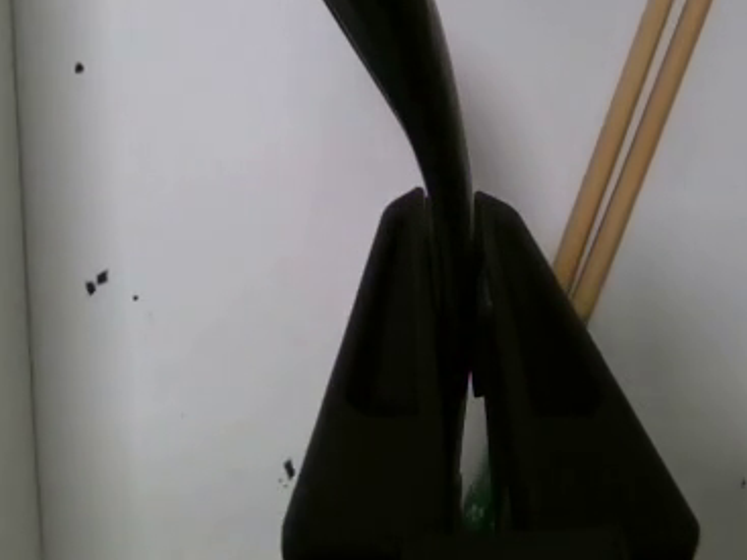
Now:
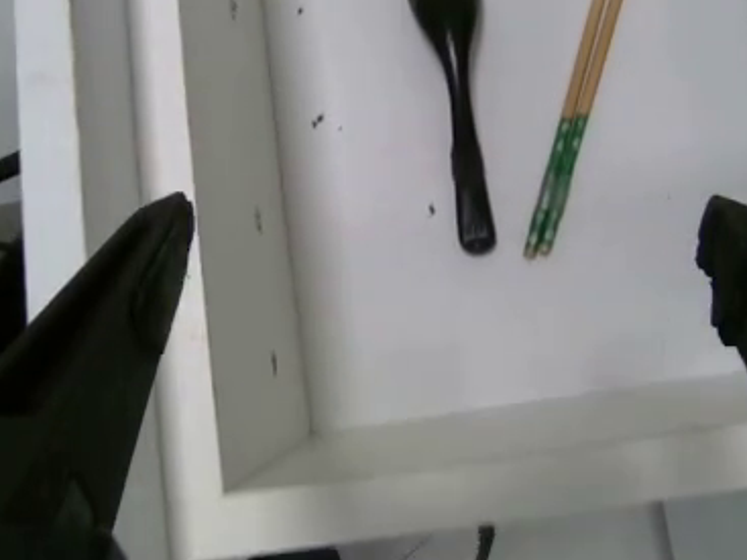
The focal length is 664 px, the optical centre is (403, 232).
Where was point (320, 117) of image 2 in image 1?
[102, 276]
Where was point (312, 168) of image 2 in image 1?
[86, 373]
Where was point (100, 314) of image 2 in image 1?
on the gripper
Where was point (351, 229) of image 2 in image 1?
[148, 493]
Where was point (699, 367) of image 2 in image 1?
out of view
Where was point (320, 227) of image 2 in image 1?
[96, 485]
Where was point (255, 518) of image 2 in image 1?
out of view
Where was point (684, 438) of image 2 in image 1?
out of view
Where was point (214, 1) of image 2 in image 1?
out of view
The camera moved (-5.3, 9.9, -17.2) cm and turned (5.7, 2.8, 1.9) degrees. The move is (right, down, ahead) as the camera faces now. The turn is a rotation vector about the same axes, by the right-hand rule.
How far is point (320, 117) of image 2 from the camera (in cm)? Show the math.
In image 1: (102, 276)
Lens distortion: small
With the camera's turn undone = (102, 276) rotated by (-5.7, -2.8, -1.9) degrees = (61, 356)
Shift in x = 61 - 320 = -259 px
Pixels from centre = 61 - 403 = -342 px
Depth = (focal length · move right - pixels from centre · move ahead) / shift = (664 · (-5.3) - (-342) · (-17.2)) / (-259) = (-3519.2 - 5882.4) / (-259) = -9401.6 / (-259) = 36.3 cm
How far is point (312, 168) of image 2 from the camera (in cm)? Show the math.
In image 1: (86, 373)
Lens distortion: small
With the camera's turn undone = (86, 373) rotated by (-5.7, -2.8, -1.9) degrees = (42, 460)
Shift in y = 460 - 168 = 292 px
Pixels from centre = 460 - 232 = 228 px
Depth = (focal length · move down - pixels from centre · move ahead) / shift = (664 · 9.9 - 228 · (-17.2)) / 292 = (6573.6 - (-3921.6)) / 292 = 10495.2 / 292 = 35.9 cm
